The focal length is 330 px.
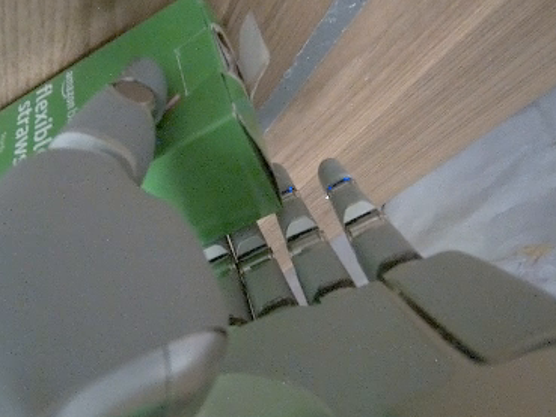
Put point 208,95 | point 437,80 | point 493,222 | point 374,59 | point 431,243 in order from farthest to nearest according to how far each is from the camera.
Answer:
point 431,243, point 493,222, point 437,80, point 374,59, point 208,95

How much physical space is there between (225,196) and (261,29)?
3.70 inches

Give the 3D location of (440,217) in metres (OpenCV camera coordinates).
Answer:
(0.179, 0.011, 0.407)

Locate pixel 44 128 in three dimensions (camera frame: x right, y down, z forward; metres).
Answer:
(-0.096, -0.030, 0.127)

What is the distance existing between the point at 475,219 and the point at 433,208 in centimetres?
4.5

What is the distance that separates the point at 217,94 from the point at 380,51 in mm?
146

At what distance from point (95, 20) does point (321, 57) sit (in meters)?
0.12

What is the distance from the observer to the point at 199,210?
124 mm

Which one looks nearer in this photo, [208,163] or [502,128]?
[208,163]

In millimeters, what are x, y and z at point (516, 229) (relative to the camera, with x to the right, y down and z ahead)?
(223, 20, 353)

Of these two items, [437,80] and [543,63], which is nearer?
[437,80]

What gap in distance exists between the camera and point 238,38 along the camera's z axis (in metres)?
0.17

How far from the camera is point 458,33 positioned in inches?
9.19

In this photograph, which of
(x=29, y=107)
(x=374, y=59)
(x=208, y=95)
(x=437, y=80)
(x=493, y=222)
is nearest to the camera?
(x=208, y=95)

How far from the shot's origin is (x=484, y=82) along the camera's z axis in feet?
0.96

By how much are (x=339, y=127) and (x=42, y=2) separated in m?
0.20

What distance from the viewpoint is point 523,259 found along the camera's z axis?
0.34m

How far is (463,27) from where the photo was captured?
23.0 cm

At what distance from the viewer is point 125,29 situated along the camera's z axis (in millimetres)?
144

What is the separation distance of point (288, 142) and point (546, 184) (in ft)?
0.81

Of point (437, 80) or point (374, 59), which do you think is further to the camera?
point (437, 80)

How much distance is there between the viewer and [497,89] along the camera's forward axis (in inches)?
12.26

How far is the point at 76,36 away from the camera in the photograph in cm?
13.8
